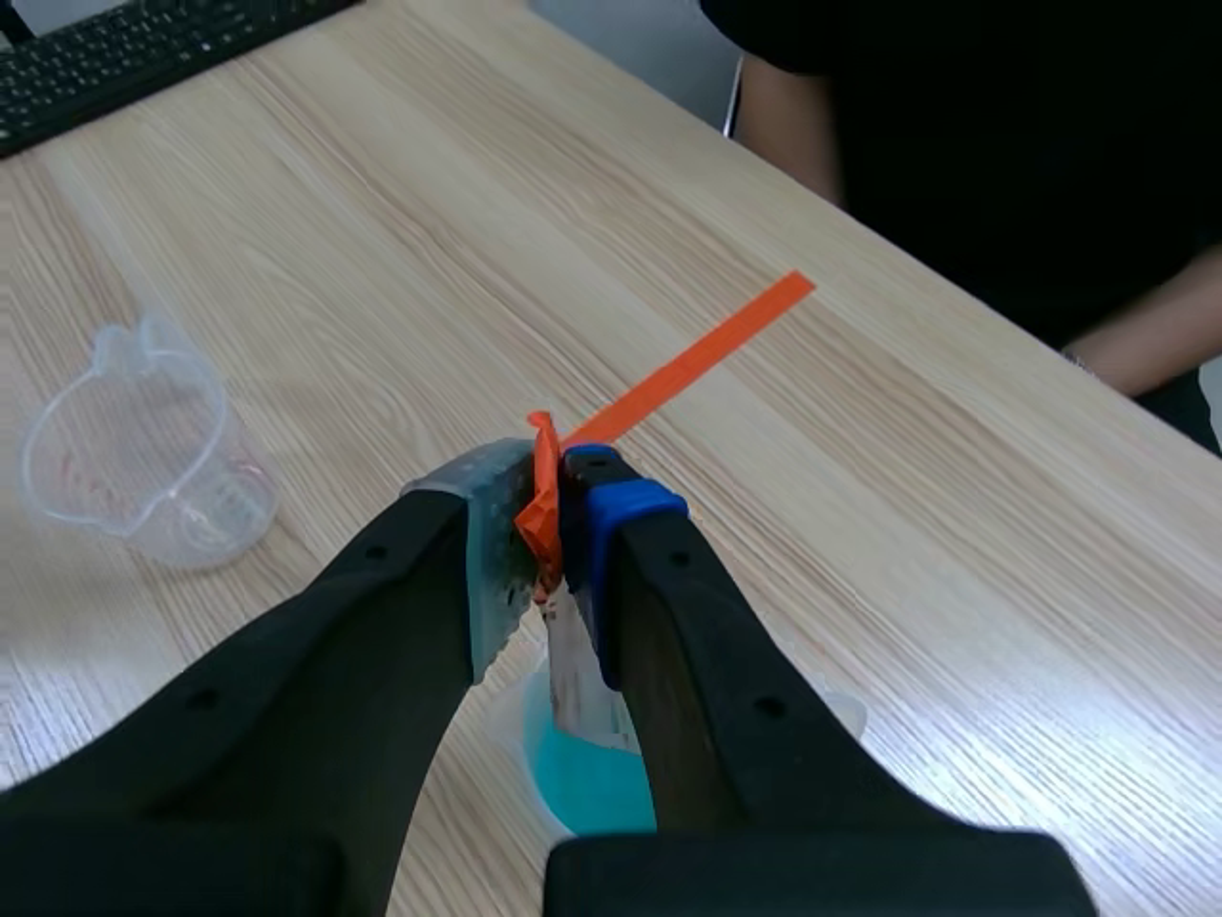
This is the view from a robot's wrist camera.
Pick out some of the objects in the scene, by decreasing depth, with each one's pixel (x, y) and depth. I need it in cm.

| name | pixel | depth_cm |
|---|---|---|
| black keyboard | [52, 85] | 60.6 |
| clear plastic measuring cup | [147, 449] | 41.0 |
| orange tape strip | [537, 524] | 11.6 |

